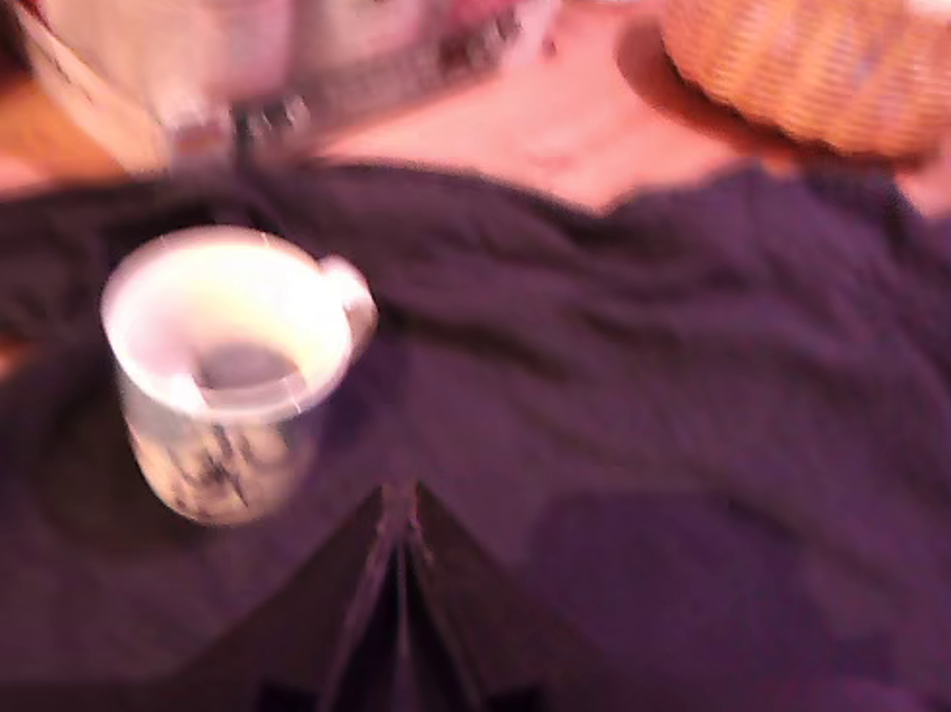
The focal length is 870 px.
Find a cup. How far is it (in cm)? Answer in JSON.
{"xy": [237, 331], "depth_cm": 33.5}
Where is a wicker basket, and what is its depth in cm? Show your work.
Location: (862, 68)
Opposite edges: (667, 2), (926, 2)
Size in pixels = 926 - 667 = 259 px
Real size ≈ 16.5 cm
Depth = focal length * real size / size in pixels = 870 * 16.5 / 259 = 55.4 cm
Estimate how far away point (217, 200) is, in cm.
38.7
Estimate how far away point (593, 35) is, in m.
0.657
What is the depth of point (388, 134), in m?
0.535
